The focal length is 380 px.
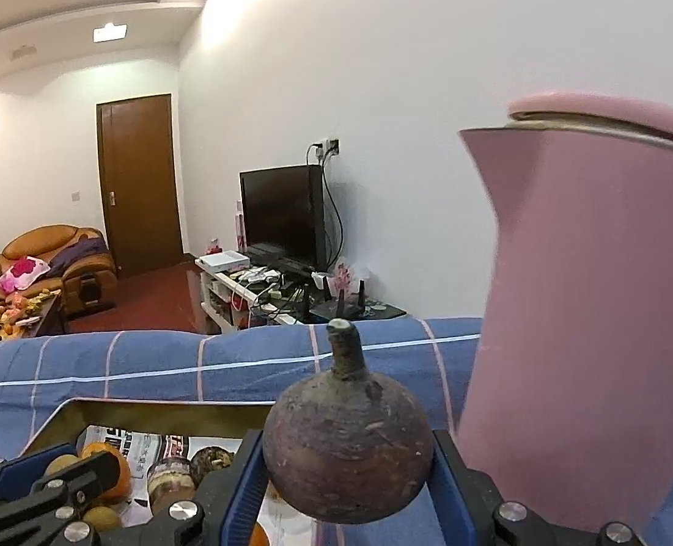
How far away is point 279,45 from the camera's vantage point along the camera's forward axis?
186.2cm

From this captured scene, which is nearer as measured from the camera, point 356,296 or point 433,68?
point 433,68

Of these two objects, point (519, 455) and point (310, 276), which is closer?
point (519, 455)

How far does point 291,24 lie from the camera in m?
1.729

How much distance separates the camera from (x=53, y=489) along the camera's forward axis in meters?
0.092

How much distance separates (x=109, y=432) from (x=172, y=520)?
0.227 meters

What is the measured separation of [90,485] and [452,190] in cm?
117.6

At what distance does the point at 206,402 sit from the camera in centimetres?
22.4

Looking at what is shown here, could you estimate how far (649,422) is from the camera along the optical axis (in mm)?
84

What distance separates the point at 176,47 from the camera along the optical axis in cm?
372.5

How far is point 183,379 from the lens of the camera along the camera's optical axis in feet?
0.858

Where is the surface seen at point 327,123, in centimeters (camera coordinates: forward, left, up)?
(162.0, 4.1, 68.9)

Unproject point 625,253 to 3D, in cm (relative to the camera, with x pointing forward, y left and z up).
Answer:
(8.7, -8.4, 1.0)

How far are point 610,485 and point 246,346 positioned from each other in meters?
0.255

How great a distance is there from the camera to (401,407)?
3.70 inches

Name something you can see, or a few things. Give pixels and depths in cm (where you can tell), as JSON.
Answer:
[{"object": "lid", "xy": [641, 118]}, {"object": "stub stalk", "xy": [348, 352], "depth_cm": 9.5}]

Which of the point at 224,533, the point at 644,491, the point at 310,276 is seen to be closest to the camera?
the point at 224,533

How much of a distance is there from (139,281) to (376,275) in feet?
10.767
